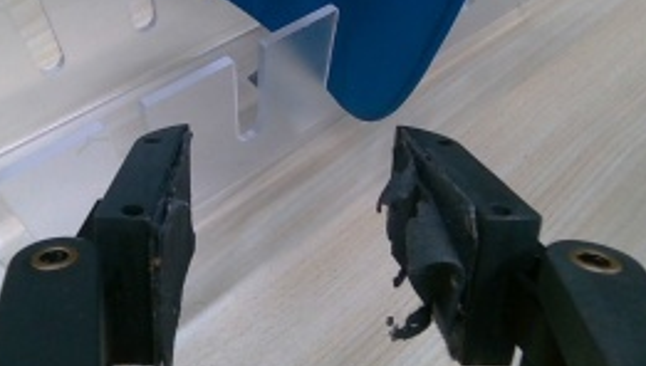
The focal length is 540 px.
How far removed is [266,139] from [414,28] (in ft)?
0.212

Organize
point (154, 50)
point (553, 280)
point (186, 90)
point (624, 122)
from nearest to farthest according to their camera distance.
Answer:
point (553, 280), point (186, 90), point (154, 50), point (624, 122)

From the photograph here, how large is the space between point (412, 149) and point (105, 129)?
7.0 centimetres

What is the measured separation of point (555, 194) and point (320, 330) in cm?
10.8

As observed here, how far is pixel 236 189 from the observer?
19.7 cm

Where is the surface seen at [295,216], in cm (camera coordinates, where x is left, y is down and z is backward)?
(1.0, 1.2, -19.5)

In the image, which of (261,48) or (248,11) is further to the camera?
(248,11)

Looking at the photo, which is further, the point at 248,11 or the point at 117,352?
the point at 248,11

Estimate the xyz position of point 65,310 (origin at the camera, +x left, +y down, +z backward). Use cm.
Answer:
(3.0, 1.5, -5.9)

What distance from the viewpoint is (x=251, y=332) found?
6.68 inches

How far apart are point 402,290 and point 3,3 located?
0.513ft

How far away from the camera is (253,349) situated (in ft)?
0.546

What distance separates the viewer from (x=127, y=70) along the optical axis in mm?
203

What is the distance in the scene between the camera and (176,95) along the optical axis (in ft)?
0.434

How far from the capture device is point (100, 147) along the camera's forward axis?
0.124m

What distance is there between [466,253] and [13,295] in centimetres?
6.2

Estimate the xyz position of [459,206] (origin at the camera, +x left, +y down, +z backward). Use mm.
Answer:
(-20, 3, -86)

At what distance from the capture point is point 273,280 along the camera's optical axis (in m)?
0.180

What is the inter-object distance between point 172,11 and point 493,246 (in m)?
0.163

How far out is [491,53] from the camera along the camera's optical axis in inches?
10.28

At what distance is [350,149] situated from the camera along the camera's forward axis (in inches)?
8.50

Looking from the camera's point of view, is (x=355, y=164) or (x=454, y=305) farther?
(x=355, y=164)

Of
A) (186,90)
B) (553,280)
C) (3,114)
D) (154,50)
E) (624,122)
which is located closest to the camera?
(553,280)
